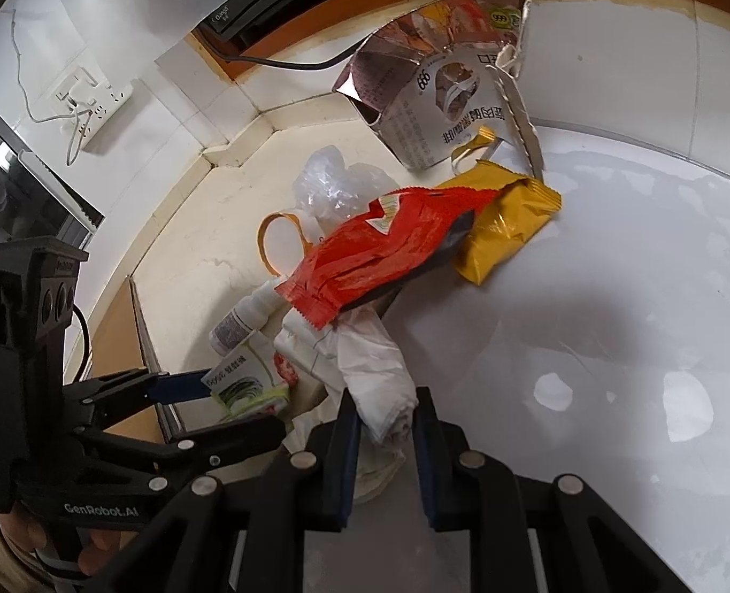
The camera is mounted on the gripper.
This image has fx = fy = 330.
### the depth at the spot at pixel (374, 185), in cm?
Approximately 21.1 cm.

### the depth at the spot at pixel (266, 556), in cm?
Approximately 4.3 cm.

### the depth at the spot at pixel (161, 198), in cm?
Approximately 52.2 cm.

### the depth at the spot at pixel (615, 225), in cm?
Approximately 13.6 cm.

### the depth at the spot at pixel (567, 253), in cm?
Approximately 14.4 cm.

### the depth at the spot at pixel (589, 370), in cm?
Approximately 11.3 cm.

